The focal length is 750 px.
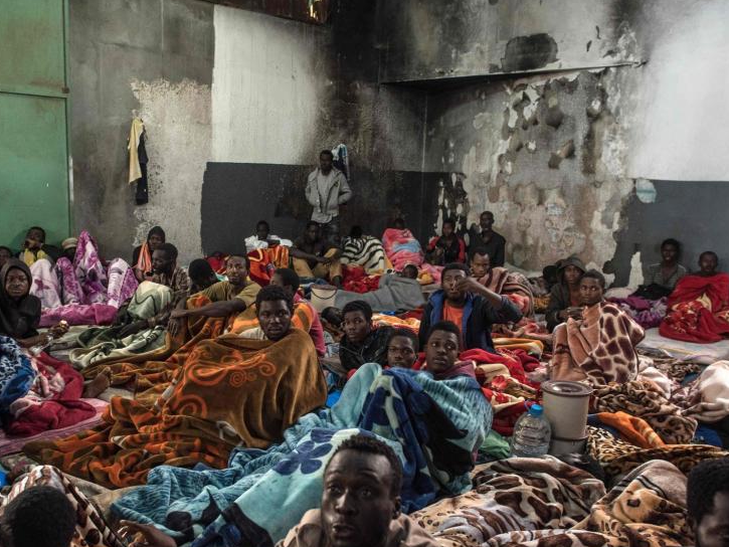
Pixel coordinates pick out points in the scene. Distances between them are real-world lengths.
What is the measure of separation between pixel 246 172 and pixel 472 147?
10.7 feet

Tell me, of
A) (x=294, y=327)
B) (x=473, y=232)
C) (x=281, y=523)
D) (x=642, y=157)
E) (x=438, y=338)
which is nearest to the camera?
(x=281, y=523)

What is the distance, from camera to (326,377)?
466 centimetres

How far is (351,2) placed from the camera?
1082cm

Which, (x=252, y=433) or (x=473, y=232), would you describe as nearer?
(x=252, y=433)

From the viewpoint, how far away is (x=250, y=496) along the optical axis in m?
2.81

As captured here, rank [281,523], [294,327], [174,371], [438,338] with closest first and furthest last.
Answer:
[281,523] → [438,338] → [294,327] → [174,371]

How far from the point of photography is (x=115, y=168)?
855cm

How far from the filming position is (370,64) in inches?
438

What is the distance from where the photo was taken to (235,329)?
16.1ft

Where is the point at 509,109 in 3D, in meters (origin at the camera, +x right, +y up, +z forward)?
(1.94, 2.20, 10.23)

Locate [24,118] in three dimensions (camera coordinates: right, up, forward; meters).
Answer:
(-3.54, 1.62, 7.74)

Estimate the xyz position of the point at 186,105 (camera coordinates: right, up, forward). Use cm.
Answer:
(-217, 205, 912)

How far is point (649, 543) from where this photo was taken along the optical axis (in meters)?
2.34

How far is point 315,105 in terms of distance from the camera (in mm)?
10596

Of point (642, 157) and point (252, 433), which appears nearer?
point (252, 433)

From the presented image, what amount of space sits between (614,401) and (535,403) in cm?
43

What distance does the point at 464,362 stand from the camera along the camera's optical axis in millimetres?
3635

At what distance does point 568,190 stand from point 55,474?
8.07 metres

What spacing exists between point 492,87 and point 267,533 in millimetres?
8686

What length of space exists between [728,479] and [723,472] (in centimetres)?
3

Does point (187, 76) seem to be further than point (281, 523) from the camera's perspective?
Yes

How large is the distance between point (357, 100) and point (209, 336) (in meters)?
6.61
